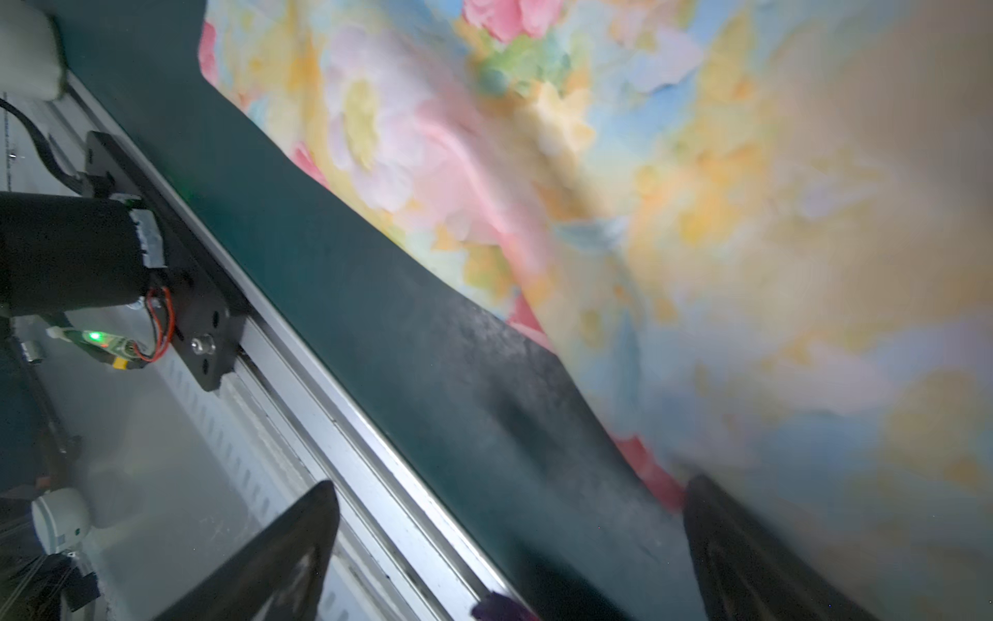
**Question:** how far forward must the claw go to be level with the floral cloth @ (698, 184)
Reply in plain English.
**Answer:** The remaining forward travel before the fingers are even with the floral cloth @ (698, 184) is 3.4 centimeters.

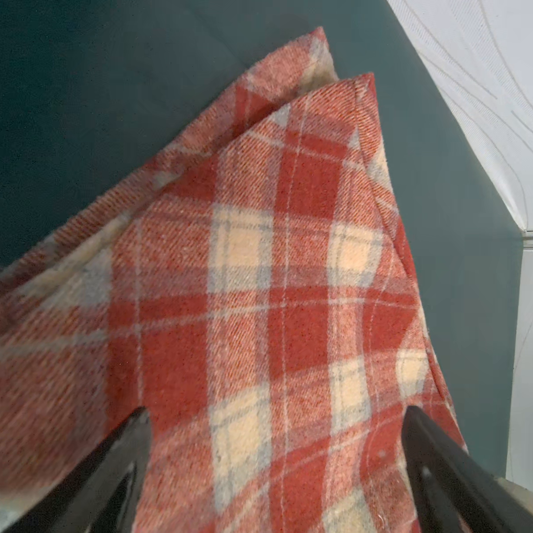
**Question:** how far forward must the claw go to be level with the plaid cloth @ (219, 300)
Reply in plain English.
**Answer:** The remaining forward travel before the fingers are even with the plaid cloth @ (219, 300) is 6.6 centimeters.

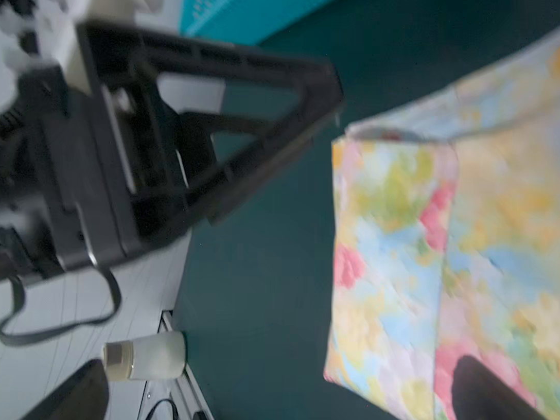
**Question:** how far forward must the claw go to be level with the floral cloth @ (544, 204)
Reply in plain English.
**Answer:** The remaining forward travel before the fingers are even with the floral cloth @ (544, 204) is 8.3 centimeters.

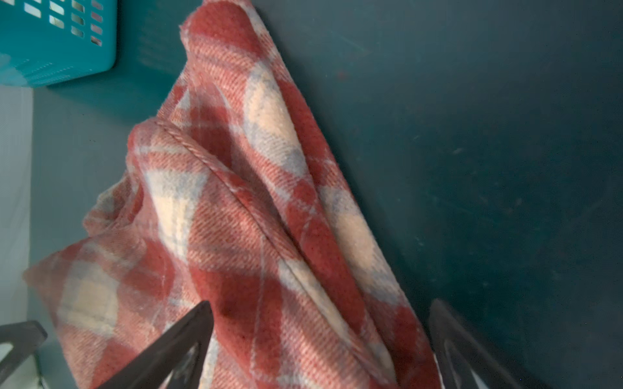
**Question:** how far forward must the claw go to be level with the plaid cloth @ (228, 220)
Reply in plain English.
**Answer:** The remaining forward travel before the fingers are even with the plaid cloth @ (228, 220) is 1.9 centimeters.

